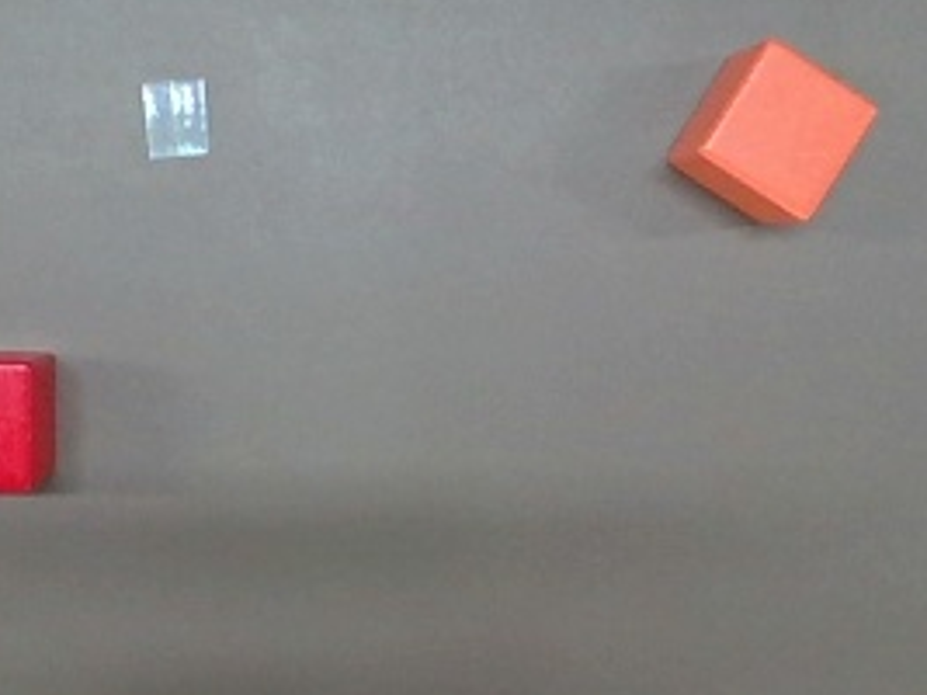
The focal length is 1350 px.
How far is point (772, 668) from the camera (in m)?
0.567
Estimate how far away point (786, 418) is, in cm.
55.3
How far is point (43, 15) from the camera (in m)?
0.526
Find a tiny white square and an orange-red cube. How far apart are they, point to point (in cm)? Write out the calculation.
Tiny white square: pixel (171, 99), depth ≈ 53.1 cm
Orange-red cube: pixel (775, 133), depth ≈ 49.1 cm
Gap across the image ≈ 22.7 cm
Depth gap = 53.1 - 49.1 = 4.0 cm
Total distance = √(gap across the image² + depth gap²) = √(22.7² + 4.0²) = 23.0 cm
